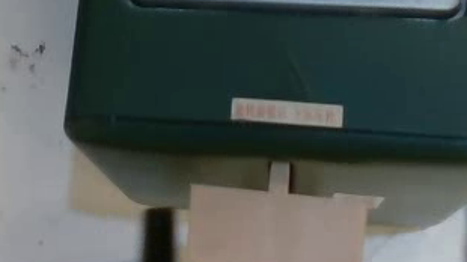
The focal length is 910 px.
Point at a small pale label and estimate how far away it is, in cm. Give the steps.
Position in the image: (285, 113)
Endpoints: (232, 108), (342, 117)
Size in the image = sqrt((342 - 232)^2 + (117 - 108)^2) = 110 px
True size ≈ 3.0 cm
Distance = focal length * true size / size in the image = 910 * 3.0 / 110 = 24.8 cm
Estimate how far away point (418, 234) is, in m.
0.391
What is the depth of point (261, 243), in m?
0.263
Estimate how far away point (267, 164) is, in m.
0.267
